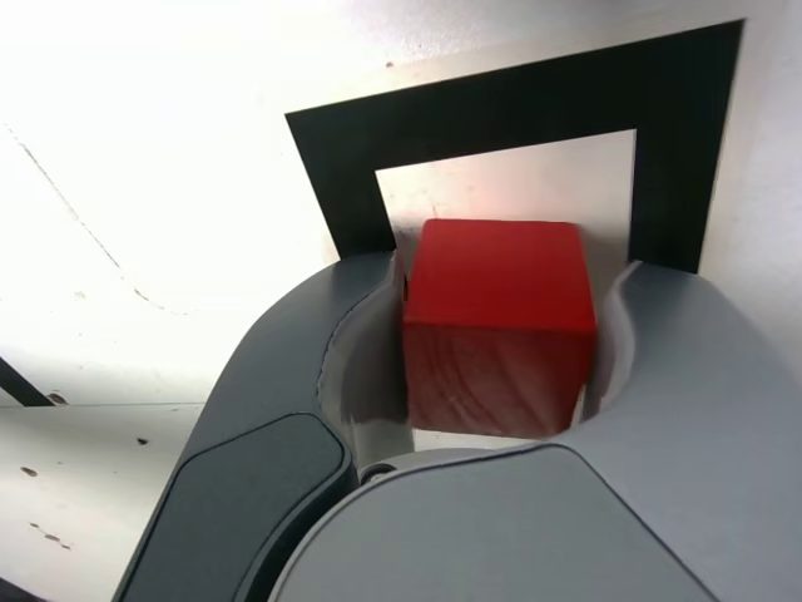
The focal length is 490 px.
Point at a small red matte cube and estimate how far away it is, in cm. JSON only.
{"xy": [499, 319], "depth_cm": 10.3}
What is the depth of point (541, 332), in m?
0.100
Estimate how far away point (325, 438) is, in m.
0.071
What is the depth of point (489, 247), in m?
0.119
